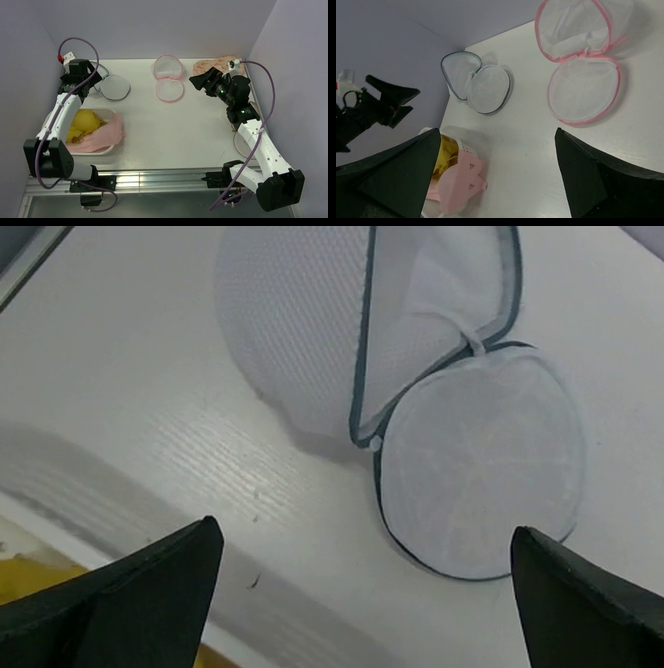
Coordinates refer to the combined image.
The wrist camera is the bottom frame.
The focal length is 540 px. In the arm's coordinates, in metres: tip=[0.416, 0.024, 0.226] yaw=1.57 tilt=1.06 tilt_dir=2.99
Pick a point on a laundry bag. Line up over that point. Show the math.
Laundry bag: at (477, 462)
Going straight down, the gripper lands at: (294, 547)
Offset right in the image ≈ 0.120 m
Offset up in the image ≈ 0.059 m
Image right, in the arm's axes = (cos(yaw), sin(yaw)) = (cos(1.57), sin(1.57)) = (0.001, 1.000)
Image up, in the arm's axes = (-sin(yaw), cos(yaw)) = (-1.000, 0.001)
Move = offset right × image right + offset up × image up = 0.120 × (0.001, 1.000) + 0.059 × (-1.000, 0.001) = (-0.059, 0.120) m
New position = tip + move = (0.416, 0.024) + (-0.059, 0.120) = (0.357, 0.144) m
Distance to move = √((-0.059)² + 0.120²) = 0.134 m
Lined up to begin with (within 0.02 m)? 0.134 ≥ 0.02, so no
